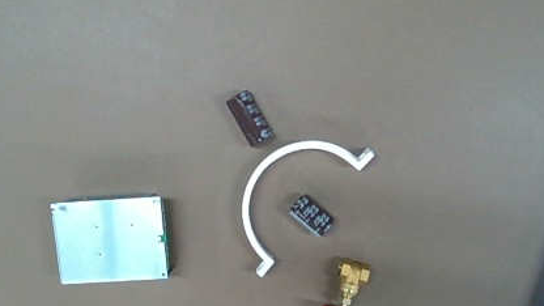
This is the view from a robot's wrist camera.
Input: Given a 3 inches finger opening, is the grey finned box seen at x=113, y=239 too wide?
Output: Yes.
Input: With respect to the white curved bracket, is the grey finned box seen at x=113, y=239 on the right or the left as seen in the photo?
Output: Left.
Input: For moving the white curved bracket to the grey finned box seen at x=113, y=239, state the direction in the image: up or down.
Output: Down.
